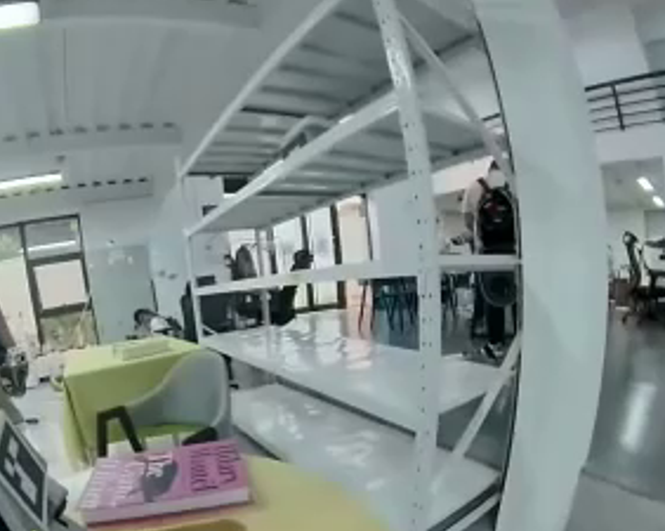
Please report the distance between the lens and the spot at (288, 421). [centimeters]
199.2 centimeters
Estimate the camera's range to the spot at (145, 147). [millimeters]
3760 millimeters
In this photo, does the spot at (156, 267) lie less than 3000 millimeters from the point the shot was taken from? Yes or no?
no
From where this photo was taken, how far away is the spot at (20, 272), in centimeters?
360.8 centimeters
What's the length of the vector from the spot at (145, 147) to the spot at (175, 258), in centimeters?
170.1 centimeters
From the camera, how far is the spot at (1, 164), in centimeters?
278.8 centimeters
